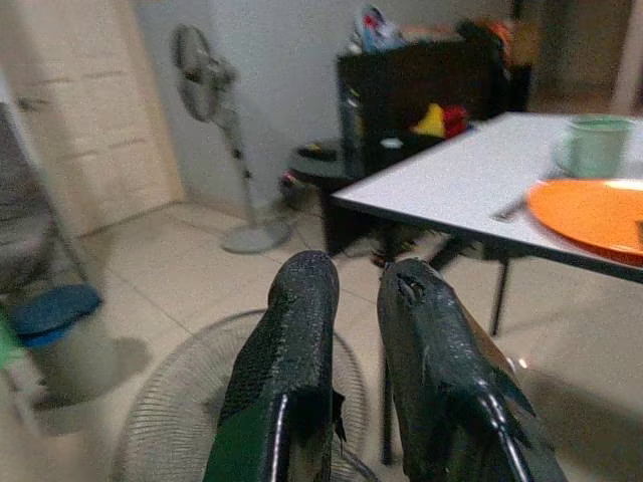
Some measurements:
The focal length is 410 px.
depth reading for point (516, 196): 582 millimetres.
distant one of point (484, 213), point (281, 288): Point (484, 213).
measured distance point (484, 213) to point (72, 331): 1057 millimetres.
point (72, 331) camera depth: 1072 millimetres.
point (43, 331) depth value: 1030 millimetres.
point (524, 225) depth (from camera): 502 millimetres.
range to point (620, 128): 575 millimetres.
measured distance point (516, 196) to point (43, 331): 1120 millimetres.
